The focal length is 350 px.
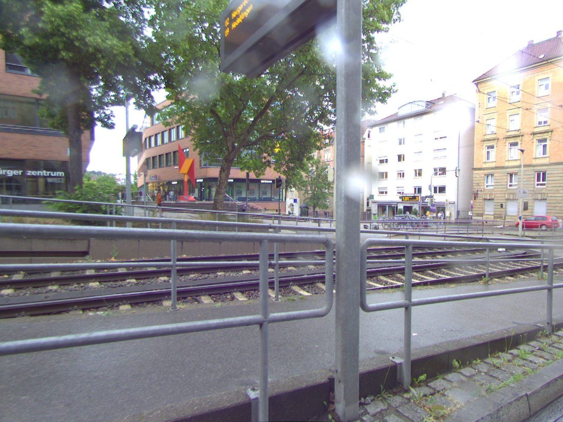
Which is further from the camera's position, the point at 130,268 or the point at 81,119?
the point at 81,119

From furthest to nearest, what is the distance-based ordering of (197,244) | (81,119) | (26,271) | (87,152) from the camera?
(87,152), (81,119), (197,244), (26,271)

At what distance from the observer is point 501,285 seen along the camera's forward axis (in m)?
6.30

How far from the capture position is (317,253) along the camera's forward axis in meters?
11.8

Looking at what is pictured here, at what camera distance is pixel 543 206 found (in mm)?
40994

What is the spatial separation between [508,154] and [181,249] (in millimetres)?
48611

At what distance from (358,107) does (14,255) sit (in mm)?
9634

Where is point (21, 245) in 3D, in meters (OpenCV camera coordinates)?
(-6.26, 0.80, 8.72)

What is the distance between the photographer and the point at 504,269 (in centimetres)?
927

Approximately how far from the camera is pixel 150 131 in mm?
55495

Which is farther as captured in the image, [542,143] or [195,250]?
[542,143]

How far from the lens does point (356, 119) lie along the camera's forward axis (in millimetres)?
2097

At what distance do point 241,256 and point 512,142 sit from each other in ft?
172

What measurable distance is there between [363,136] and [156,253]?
9251 millimetres

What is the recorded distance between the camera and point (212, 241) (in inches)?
437

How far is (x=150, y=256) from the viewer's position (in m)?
9.76

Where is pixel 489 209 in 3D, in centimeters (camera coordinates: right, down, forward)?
(2919, -24, 4696)

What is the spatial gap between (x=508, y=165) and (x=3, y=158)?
52.0 metres

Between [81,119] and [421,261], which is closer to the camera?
[421,261]

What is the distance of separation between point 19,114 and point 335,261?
28039mm

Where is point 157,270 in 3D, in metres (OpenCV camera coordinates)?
(-2.71, 1.26, 7.77)

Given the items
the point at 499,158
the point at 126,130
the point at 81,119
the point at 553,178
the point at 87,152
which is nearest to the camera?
the point at 126,130

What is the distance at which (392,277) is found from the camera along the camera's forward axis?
859cm
